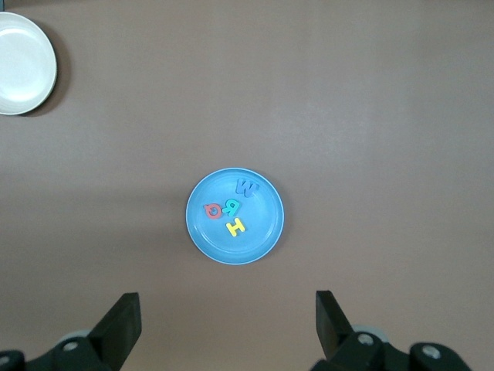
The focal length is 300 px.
The real-world width of the round blue plastic plate is close to 20 centimeters.
The depth at the round blue plastic plate is 62 centimeters.
